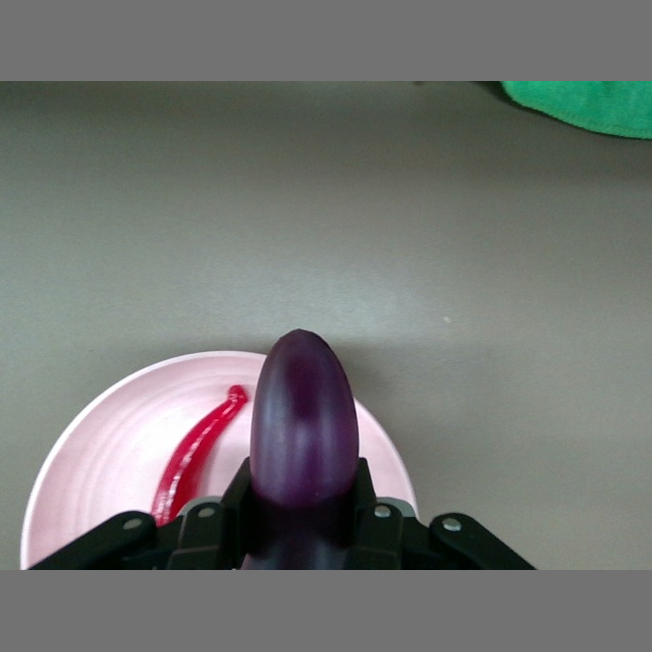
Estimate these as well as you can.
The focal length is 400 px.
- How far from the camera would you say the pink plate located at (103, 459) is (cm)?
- Around 20.7 cm.
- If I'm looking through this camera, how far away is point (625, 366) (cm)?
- The camera is 23.5 cm from point (625, 366).
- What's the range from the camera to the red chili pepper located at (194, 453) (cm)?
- Looks like 20.7 cm.
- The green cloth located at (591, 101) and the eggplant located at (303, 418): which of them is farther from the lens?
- The green cloth, it's more distant.
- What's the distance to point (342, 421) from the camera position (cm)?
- The camera is 12.7 cm from point (342, 421).
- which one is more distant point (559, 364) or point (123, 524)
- That would be point (559, 364).
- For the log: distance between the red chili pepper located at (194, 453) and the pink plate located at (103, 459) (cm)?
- 4.9 cm
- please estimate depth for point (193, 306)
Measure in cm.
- Around 22.5 cm.
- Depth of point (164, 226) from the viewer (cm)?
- It's 22.6 cm away.
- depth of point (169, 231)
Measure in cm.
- It's about 22.6 cm away.
